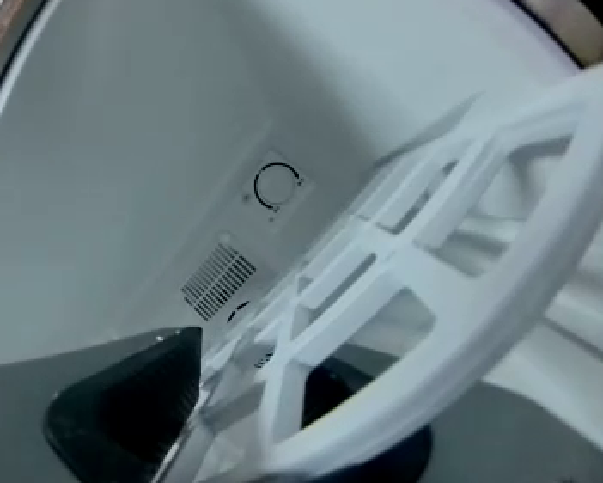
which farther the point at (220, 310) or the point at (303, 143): The point at (220, 310).
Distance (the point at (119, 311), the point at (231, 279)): 15 centimetres.
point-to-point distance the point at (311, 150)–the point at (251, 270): 13 centimetres.
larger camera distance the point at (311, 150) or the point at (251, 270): The point at (251, 270).
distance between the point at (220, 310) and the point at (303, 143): 19 centimetres.
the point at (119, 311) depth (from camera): 26 centimetres.
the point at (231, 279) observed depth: 26 centimetres.
